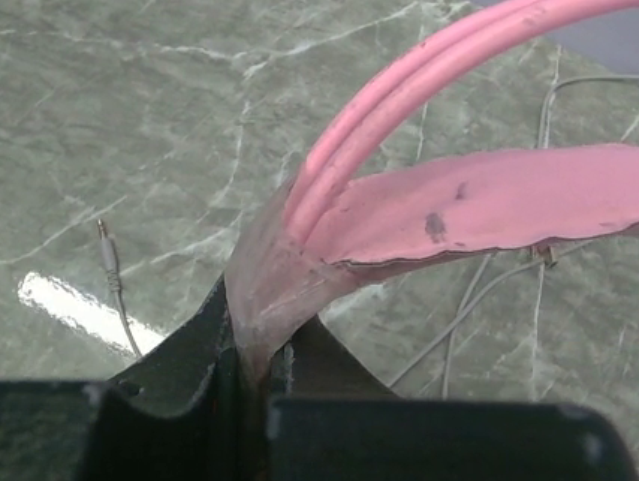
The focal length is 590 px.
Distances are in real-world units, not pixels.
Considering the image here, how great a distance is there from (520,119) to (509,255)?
0.115m

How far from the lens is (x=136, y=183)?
15.27 inches

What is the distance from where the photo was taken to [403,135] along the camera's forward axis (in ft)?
1.435

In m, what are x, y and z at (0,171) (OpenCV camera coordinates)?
(-0.210, -0.045, 0.372)

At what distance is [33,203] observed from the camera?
1.216ft

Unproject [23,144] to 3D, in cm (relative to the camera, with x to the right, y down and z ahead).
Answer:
(-19.9, -6.4, 38.0)

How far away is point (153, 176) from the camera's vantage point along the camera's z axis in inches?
15.41

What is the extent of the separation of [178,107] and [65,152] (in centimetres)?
8.4

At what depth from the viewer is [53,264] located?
36.2 centimetres

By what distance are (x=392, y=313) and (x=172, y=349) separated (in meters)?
0.312

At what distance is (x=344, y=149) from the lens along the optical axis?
0.347 ft

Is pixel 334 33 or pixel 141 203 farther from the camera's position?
pixel 334 33

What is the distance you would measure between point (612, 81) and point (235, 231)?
34.3 cm

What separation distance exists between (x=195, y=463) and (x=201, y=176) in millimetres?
360

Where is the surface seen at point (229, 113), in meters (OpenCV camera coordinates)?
(-0.065, -0.092, 0.416)

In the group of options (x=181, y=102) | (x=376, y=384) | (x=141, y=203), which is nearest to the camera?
(x=376, y=384)

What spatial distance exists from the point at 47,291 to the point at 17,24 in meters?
0.199

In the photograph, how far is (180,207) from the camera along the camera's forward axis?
38.9cm

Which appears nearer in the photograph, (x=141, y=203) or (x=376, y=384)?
(x=376, y=384)

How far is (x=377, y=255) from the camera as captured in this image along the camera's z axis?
96 mm

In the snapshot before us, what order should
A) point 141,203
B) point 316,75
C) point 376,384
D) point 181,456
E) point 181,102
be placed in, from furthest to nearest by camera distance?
point 316,75 → point 181,102 → point 141,203 → point 376,384 → point 181,456

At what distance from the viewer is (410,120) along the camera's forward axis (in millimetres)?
443

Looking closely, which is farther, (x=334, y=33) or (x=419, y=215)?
(x=334, y=33)
